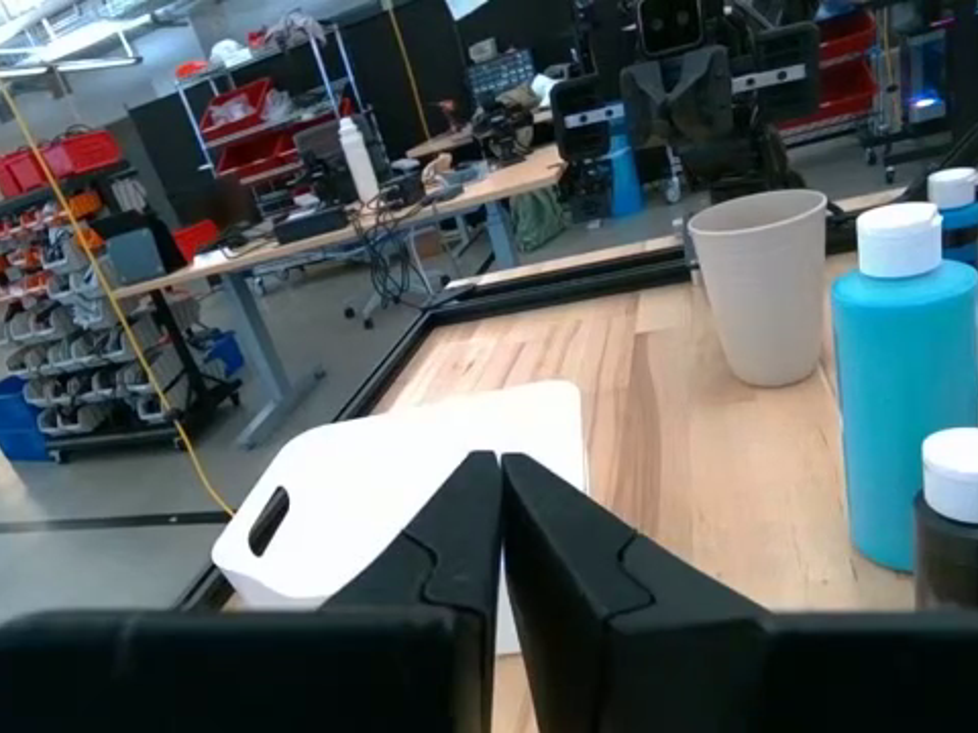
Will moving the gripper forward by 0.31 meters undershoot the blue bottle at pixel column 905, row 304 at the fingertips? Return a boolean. False
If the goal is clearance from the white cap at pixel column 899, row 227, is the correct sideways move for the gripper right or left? Left.
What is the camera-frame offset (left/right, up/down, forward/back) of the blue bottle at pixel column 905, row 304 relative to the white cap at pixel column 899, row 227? Right: 0.004 meters; down: 0.028 meters; forward: 0.003 meters.
